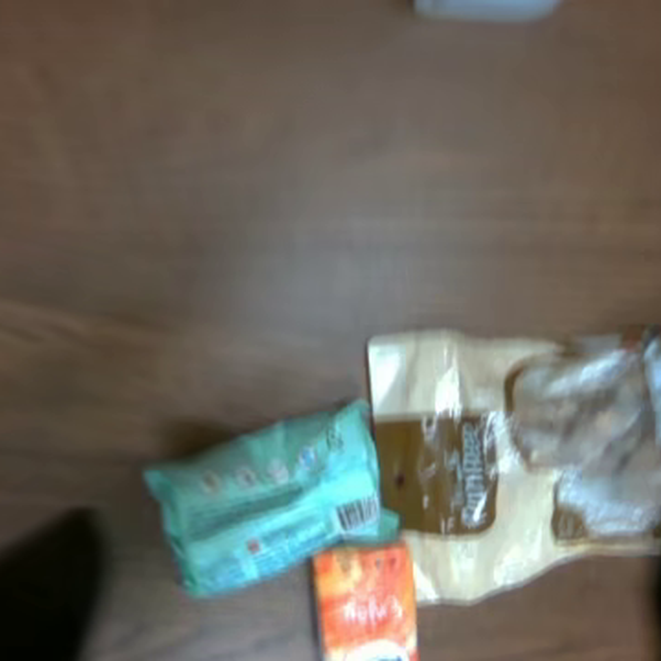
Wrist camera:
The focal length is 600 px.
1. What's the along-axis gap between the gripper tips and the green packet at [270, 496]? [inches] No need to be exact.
Something like 6 in.
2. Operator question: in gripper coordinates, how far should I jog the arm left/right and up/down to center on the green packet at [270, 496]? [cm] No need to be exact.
The gripper should go 4 cm to the left and 13 cm down.
